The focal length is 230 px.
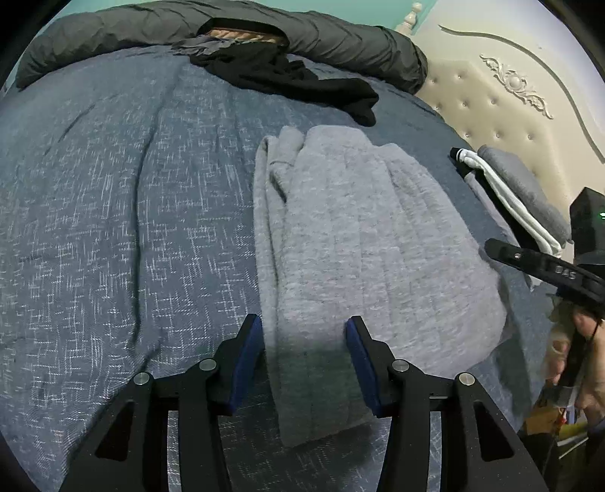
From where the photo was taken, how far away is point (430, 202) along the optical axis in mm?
195

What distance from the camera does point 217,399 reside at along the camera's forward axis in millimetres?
60

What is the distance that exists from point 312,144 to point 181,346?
193mm

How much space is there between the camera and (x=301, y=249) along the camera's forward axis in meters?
0.142

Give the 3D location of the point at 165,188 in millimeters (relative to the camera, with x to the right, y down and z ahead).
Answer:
(-124, -61, 174)

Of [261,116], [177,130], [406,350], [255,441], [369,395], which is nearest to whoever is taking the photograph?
[369,395]

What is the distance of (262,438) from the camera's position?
109 millimetres

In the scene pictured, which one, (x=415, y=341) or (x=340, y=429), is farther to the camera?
(x=415, y=341)

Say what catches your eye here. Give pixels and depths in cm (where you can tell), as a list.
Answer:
- padded cream headboard (503, 94)
- black garment (295, 79): 35.1 cm
- dark grey duvet (340, 35)
- light grey knit garment (352, 241): 15.2 cm
- blue bedspread (124, 211): 14.9 cm

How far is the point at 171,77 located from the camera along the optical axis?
297mm

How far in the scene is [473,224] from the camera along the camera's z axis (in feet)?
1.137

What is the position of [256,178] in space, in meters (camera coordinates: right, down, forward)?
(-0.045, -0.074, 0.209)

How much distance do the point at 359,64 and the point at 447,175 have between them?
25.28 inches

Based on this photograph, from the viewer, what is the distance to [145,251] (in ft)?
0.482

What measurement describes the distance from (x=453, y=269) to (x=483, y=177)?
17.50 inches

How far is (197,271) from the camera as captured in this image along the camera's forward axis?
0.515ft

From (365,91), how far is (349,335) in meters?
0.483

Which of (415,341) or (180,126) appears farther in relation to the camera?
(180,126)
